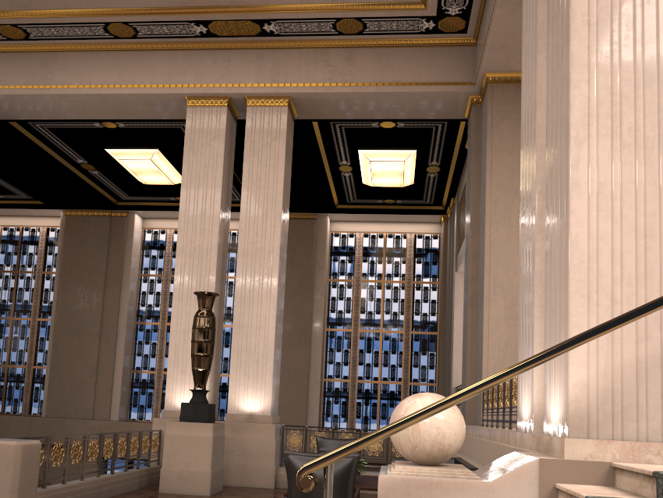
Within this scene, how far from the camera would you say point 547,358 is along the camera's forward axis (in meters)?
3.51

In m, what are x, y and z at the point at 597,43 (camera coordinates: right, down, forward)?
(1.69, -1.30, 4.60)

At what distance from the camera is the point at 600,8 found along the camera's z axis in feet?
15.3

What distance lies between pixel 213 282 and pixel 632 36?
7.83 metres

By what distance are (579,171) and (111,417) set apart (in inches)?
624

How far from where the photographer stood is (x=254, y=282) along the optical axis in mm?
11081

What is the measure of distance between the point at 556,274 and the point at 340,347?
1373cm

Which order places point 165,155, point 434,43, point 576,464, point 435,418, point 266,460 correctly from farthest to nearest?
1. point 165,155
2. point 434,43
3. point 266,460
4. point 435,418
5. point 576,464

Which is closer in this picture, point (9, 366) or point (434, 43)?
point (434, 43)

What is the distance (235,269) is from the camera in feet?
61.8

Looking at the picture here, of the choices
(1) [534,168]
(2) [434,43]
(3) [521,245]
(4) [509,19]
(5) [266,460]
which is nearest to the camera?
(1) [534,168]

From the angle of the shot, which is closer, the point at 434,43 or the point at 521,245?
the point at 521,245

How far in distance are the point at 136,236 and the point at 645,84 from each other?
16144 mm

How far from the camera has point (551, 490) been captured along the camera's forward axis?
3.94 meters

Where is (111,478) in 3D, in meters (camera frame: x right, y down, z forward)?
(-2.76, 2.85, 8.28)

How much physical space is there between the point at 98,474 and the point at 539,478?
5.96 m

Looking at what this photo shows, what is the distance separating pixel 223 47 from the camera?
11923 millimetres

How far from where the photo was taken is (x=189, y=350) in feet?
35.8

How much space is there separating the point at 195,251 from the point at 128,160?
15.0 ft

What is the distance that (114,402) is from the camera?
17648 millimetres

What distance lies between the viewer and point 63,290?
60.5ft

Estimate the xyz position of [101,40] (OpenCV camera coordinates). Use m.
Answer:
(-3.89, -3.50, 12.01)

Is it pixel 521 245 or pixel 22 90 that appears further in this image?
pixel 22 90
